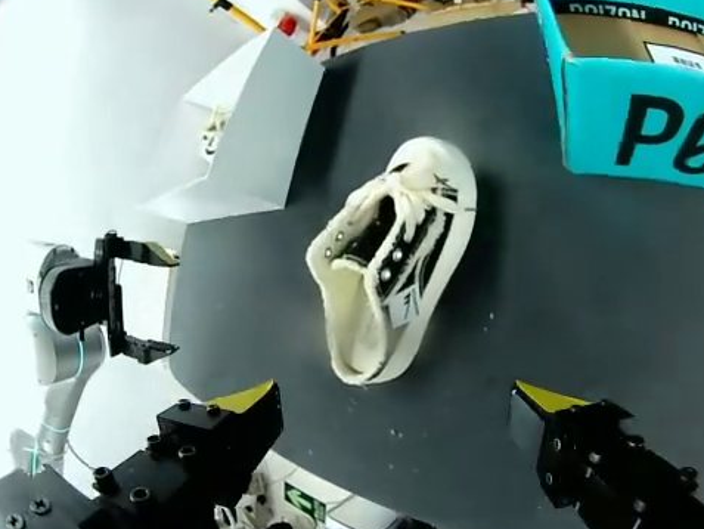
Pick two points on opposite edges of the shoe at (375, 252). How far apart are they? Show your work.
Actual size ≈ 12.3 cm
Opposite edges: (325, 229), (444, 285)
Size in the image = √((444 − 325)² + (285 − 229)²) = 132 px
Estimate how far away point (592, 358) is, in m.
0.23
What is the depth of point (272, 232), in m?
0.45
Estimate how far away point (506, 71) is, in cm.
30.8
